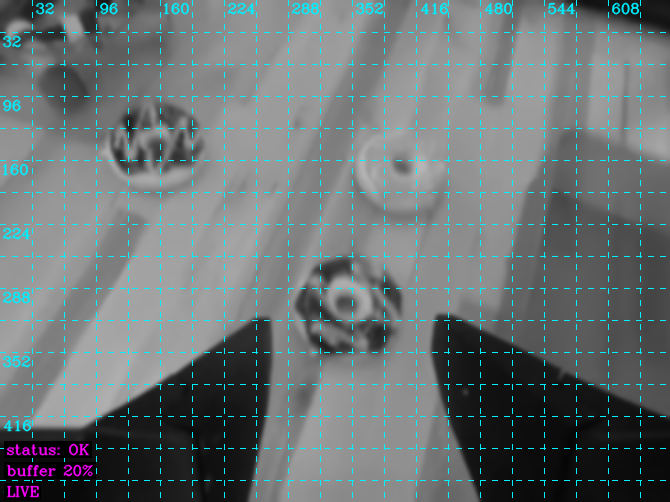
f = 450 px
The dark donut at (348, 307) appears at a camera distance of 33.8 cm.
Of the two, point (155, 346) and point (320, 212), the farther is point (320, 212).
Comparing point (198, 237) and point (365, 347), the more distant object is point (198, 237).
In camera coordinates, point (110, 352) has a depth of 32.4 cm.
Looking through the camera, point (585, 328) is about 38.4 cm away.
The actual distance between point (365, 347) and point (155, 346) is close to 15.5 cm.
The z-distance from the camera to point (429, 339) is 36.1 cm.
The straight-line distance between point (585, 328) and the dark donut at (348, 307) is 20.6 cm.
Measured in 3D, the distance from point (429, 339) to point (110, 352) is 24.2 cm.
